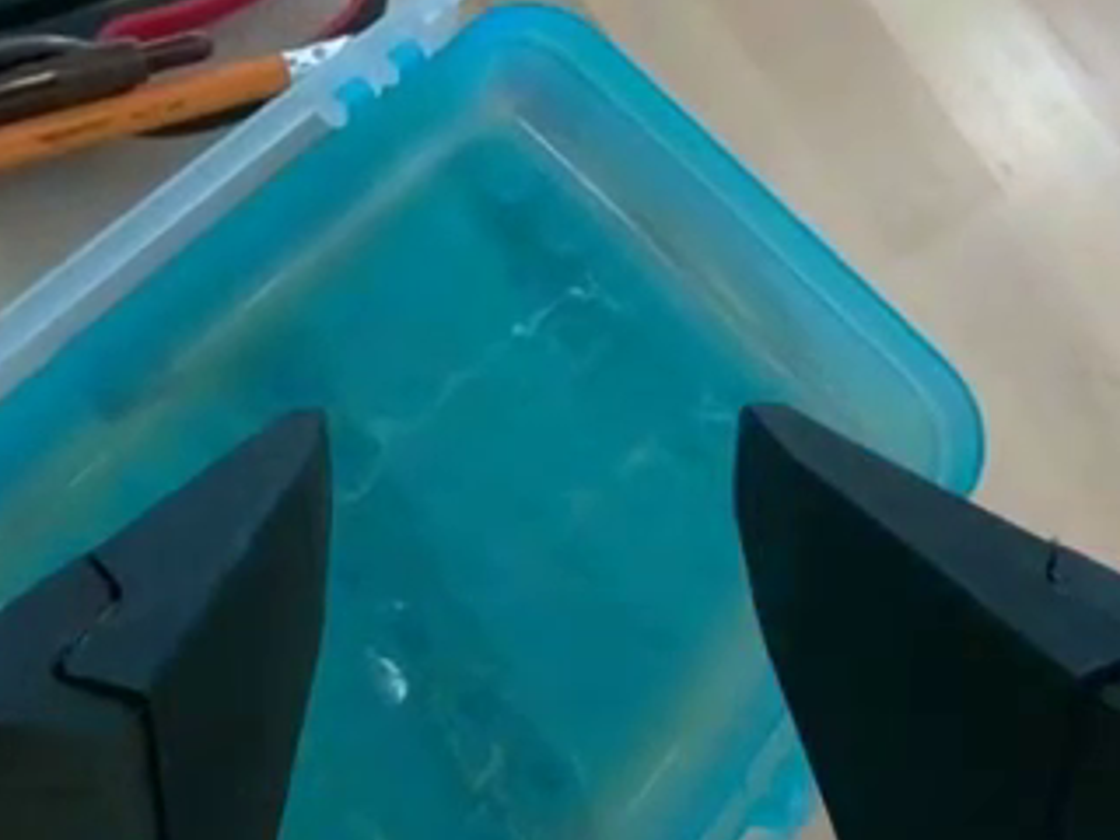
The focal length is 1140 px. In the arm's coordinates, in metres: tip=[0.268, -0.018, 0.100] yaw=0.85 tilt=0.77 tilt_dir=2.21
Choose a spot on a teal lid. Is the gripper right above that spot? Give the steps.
Teal lid: pixel (386, 456)
Spot straight below the gripper: (396, 604)
Gap right in the picture ≈ -0.002 m
Gap up in the picture ≈ 0.027 m
Picture right, in the arm's axes = (cos(yaw), sin(yaw)) = (cos(0.85), sin(0.85)) = (0.660, 0.751)
Picture up, in the arm's axes = (-sin(yaw), cos(yaw)) = (-0.751, 0.660)
Move = gap right · picture right + gap up · picture up = -0.002 · (0.660, 0.751) + 0.027 · (-0.751, 0.660) = (-0.022, 0.016) m
Target = tip + move = (0.268, -0.018) + (-0.022, 0.016) = (0.246, -0.002) m
Length of the move = √((-0.022)² + 0.016²) = 0.027 m
Lined up (within 0.02 m)? 0.027 ≥ 0.02, so no
